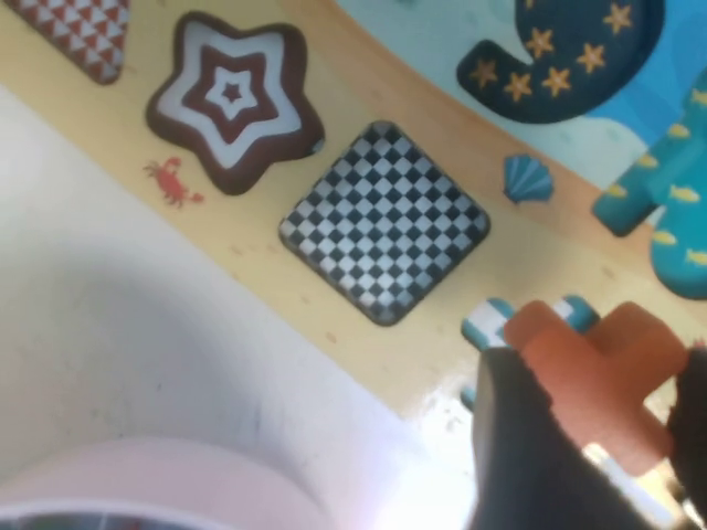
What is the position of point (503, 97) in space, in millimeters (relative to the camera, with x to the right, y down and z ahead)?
(31, -35, 133)

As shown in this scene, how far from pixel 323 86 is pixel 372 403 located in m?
0.073

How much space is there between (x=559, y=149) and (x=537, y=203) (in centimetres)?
1.2

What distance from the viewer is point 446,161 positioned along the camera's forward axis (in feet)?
0.447

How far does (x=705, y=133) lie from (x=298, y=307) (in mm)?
90

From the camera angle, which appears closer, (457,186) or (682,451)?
(682,451)

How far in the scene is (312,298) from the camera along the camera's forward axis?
14.5 cm

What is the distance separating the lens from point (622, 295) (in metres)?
0.144

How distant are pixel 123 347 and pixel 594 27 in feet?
0.394

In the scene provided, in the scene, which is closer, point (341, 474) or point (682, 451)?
point (682, 451)

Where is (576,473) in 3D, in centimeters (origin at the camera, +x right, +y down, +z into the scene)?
(2.6, 2.2, 7.5)

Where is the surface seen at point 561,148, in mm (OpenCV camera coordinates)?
(44, -25, 135)

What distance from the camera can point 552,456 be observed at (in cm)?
7.9

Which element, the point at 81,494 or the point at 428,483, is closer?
the point at 81,494

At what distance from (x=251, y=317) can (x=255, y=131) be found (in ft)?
0.136

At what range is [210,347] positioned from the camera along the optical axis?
15.2cm

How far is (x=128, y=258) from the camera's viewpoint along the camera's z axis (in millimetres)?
146

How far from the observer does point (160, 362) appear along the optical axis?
153 millimetres

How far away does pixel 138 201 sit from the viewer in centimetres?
14.2

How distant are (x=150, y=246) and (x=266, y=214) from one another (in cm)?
2.7

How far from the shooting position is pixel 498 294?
0.144m
